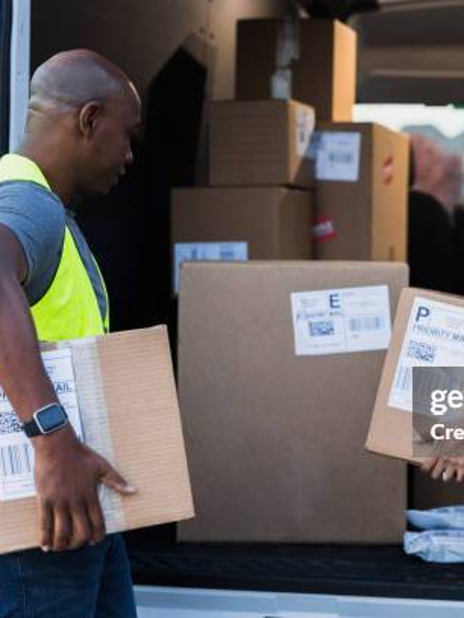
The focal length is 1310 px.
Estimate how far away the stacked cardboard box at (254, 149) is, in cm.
402.0
